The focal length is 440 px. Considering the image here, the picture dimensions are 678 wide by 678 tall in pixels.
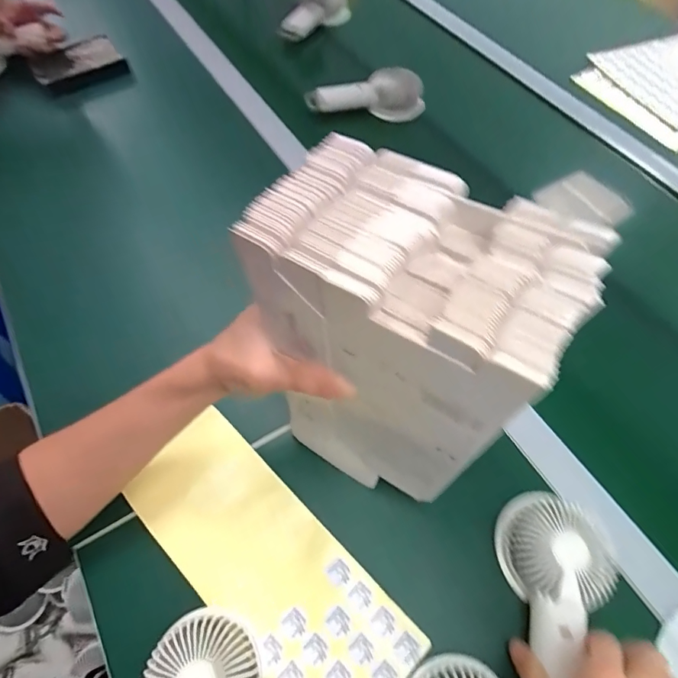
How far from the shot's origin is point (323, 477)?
425 millimetres

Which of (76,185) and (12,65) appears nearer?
(12,65)

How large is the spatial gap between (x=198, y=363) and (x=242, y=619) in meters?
0.218

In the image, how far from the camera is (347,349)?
8.96 inches

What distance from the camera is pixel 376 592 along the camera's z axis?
0.380 m

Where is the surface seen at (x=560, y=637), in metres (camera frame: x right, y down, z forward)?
(0.168, 0.226, 0.336)

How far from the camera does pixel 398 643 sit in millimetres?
360

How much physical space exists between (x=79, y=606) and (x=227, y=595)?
1.860 feet

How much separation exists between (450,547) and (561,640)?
0.328 feet

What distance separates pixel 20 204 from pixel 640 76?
1.112 meters

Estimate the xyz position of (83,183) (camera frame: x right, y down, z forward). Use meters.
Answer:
(-0.517, -0.314, 0.895)

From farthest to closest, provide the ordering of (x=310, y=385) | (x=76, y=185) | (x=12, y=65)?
(x=76, y=185) > (x=12, y=65) > (x=310, y=385)

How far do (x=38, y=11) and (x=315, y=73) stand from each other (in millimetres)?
508

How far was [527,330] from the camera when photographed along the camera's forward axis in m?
0.169

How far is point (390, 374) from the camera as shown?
0.226m

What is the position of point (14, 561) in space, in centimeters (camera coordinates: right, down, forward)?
(-24.7, 17.0, 33.7)

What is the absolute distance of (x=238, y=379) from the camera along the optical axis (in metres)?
0.298

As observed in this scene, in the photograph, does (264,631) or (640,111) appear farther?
(640,111)

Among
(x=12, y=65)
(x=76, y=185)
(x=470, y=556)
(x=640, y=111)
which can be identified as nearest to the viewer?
(x=470, y=556)

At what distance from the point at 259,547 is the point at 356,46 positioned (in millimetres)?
952

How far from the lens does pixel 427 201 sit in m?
0.200

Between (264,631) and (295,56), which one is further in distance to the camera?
(295,56)

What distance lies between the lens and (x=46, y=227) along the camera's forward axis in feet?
2.999
